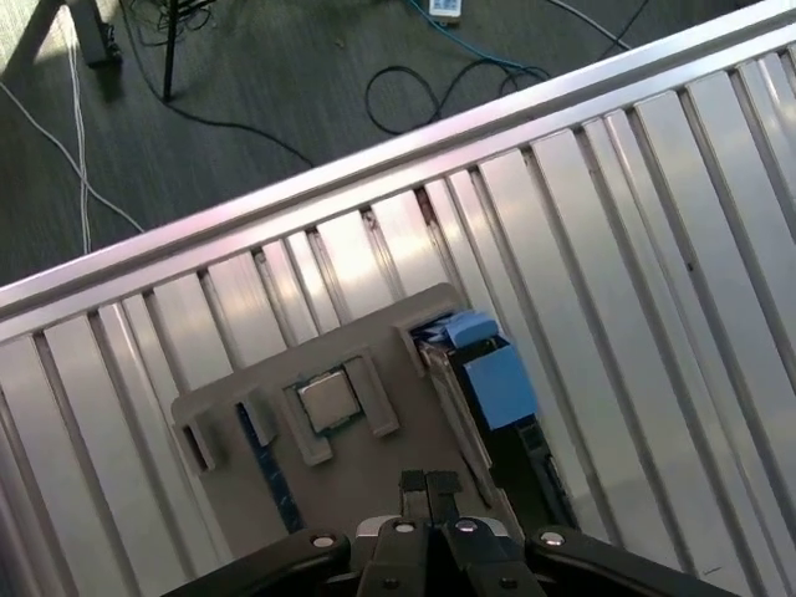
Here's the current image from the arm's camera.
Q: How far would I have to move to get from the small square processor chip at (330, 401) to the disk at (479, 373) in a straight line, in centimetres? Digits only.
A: 16.1
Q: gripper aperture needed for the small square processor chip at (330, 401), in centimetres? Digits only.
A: 3.2
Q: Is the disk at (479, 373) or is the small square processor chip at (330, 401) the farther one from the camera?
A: small square processor chip
